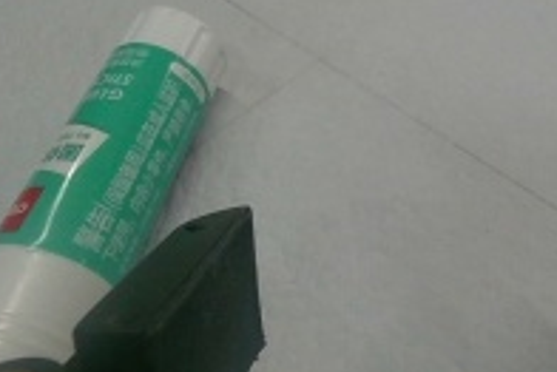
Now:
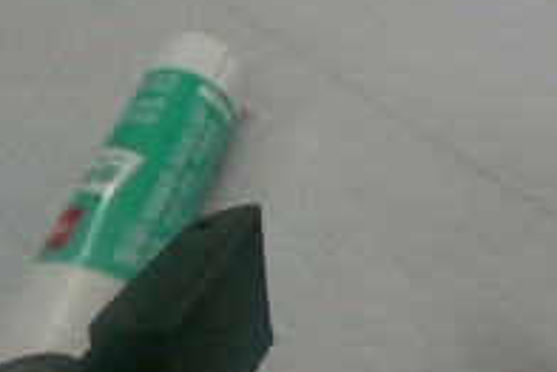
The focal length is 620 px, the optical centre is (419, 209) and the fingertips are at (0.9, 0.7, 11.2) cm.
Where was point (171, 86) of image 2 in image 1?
[140, 61]
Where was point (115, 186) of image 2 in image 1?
[77, 165]
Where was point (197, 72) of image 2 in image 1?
[168, 47]
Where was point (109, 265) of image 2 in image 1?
[68, 248]
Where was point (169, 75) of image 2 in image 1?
[138, 50]
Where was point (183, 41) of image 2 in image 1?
[154, 14]
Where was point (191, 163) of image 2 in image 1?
[160, 142]
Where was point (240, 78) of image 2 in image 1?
[215, 55]
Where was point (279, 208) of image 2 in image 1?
[256, 192]
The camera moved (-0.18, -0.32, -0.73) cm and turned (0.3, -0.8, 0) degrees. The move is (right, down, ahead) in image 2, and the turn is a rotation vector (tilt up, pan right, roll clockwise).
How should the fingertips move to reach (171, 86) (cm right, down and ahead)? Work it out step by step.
In image 1: (140, 61)
Lens distortion: small
Corrected for the turn = (140, 61) rotated by (-0.3, 0.8, 0) degrees = (151, 65)
Disparity in y = 65 - 86 = -21 px
Pixels from centre = 65 - 209 = -144 px
Depth = (focal length * move down - pixels from centre * move ahead) / disparity = (620 * (-0.32) - (-144) * (-0.73)) / (-21) = (-198.4 - 105.12) / (-21) = -303.52 / (-21) = 14.5 cm
Right of the camera = (x - centre x) * depth / focal length = (171 - 419) * 14.5 / 620 = -5.8 cm
Down from the camera = (y - centre y) * depth / focal length = (86 - 209) * 14.5 / 620 = -2.9 cm
From the fingertips = (right, down, depth) - fingertips = (-5.8, -2.9, 14.5) - (0.9, 0.7, 11.2) = (-6.7, -3.6, 3.3) cm
Would the fingertips close on that exact spot? no
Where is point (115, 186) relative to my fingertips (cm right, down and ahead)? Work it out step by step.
In image 1: (77, 165)
Lens distortion: small
Corrected for the turn = (77, 165) rotated by (-0.3, 0.8, 0) degrees = (88, 169)
Disparity in x = 88 - 115 = -27 px
Pixels from centre = 88 - 419 = -331 px
Depth = (focal length * move right - pixels from centre * move ahead) / disparity = (620 * (-0.18) - (-331) * (-0.73)) / (-27) = (-111.6 - 241.63) / (-27) = -353.23 / (-27) = 13.1 cm
Right of the camera = (x - centre x) * depth / focal length = (115 - 419) * 13.1 / 620 = -6.4 cm
Down from the camera = (y - centre y) * depth / focal length = (186 - 209) * 13.1 / 620 = -0.5 cm
From the fingertips = (right, down, depth) - fingertips = (-6.4, -0.5, 13.1) - (0.9, 0.7, 11.2) = (-7.3, -1.2, 1.9) cm
Would the fingertips close on that exact spot? no
